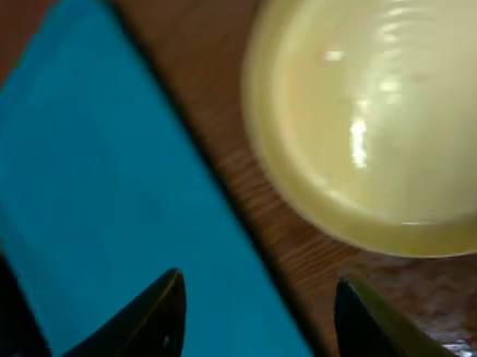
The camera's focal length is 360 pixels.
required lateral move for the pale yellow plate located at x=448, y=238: Right
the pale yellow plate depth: 20.1 cm
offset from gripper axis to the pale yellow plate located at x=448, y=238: 10.8 cm to the right; 5.4 cm down
